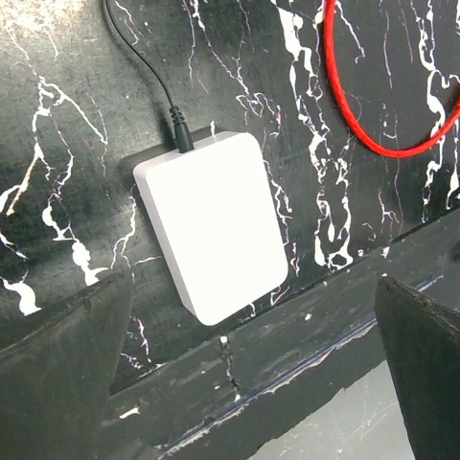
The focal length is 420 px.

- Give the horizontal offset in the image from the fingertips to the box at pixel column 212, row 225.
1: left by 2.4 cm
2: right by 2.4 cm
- 1
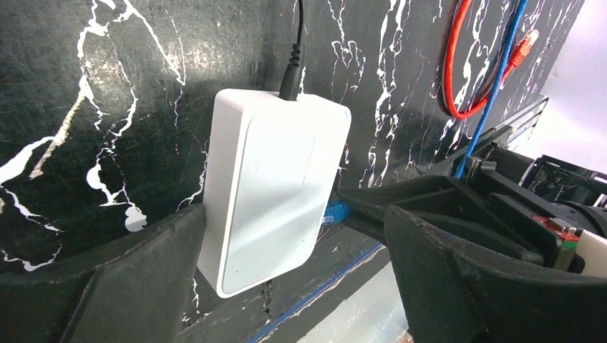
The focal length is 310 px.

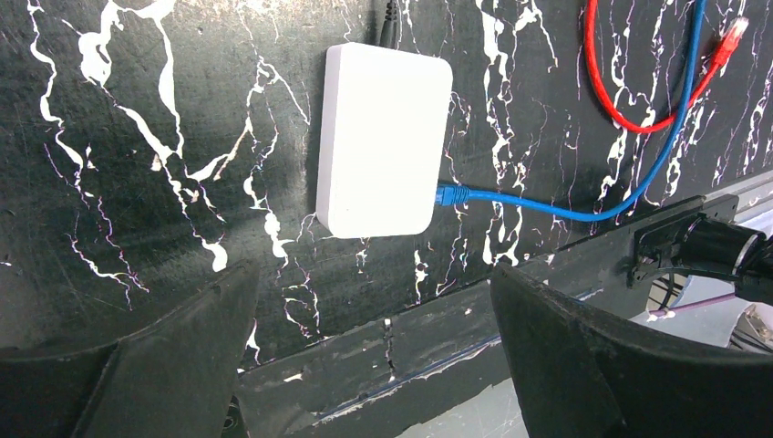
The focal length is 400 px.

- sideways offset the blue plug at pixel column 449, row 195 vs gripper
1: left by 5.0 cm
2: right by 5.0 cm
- 2
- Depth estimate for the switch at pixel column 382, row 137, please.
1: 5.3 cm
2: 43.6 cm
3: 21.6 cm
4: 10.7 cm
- 3
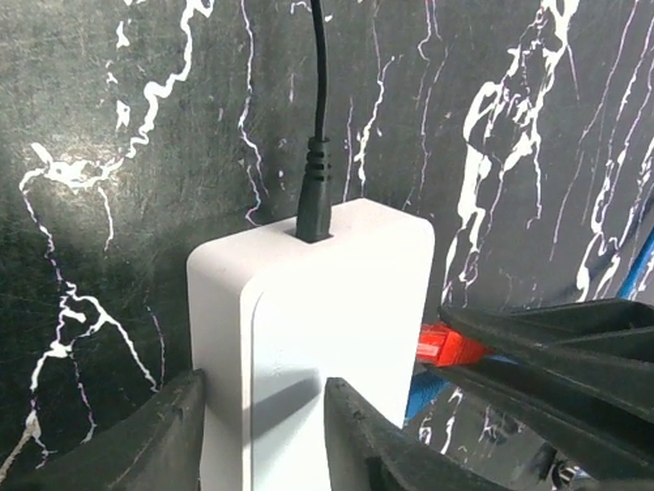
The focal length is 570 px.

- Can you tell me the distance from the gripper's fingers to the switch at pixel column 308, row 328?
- 2.3 cm
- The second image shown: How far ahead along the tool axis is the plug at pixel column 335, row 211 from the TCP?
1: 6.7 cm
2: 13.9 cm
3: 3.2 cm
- 3
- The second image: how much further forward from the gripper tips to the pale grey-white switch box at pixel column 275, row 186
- 0.5 cm
